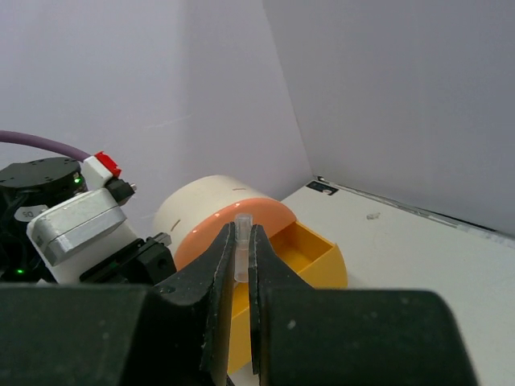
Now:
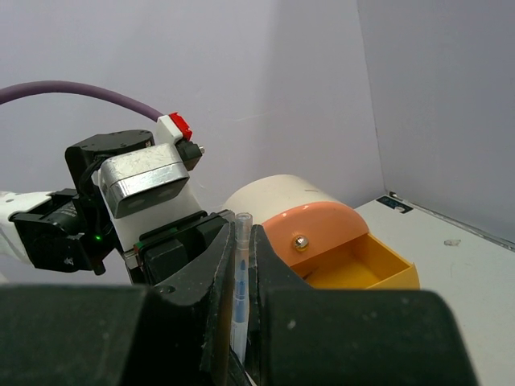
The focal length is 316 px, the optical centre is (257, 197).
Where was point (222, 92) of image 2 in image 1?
[140, 98]
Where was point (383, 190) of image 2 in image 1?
[311, 176]
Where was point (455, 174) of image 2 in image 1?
[368, 154]
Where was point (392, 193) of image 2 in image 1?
[319, 177]
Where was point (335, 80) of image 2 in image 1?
[252, 77]
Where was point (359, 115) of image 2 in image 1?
[279, 108]
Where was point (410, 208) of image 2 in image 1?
[336, 189]
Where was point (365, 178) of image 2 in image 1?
[293, 166]
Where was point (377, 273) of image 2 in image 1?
[309, 256]
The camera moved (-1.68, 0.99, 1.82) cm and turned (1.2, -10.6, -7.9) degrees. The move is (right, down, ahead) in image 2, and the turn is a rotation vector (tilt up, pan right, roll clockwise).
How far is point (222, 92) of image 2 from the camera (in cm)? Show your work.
In image 1: (140, 98)
Lens distortion: small
With the camera's turn undone = (140, 98) rotated by (-1.2, 10.6, 7.9) degrees = (216, 99)
Shift in y = 99 - 92 = 7 px, too small to triangulate
Estimated depth ≈ 71.0 cm
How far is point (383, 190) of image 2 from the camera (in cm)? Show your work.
In image 1: (311, 176)
Lens distortion: small
With the camera's turn undone = (311, 176) rotated by (-1.2, 10.6, 7.9) degrees = (376, 194)
Shift in x = 376 - 383 = -7 px, too small to triangulate
Estimated depth ≈ 93.2 cm
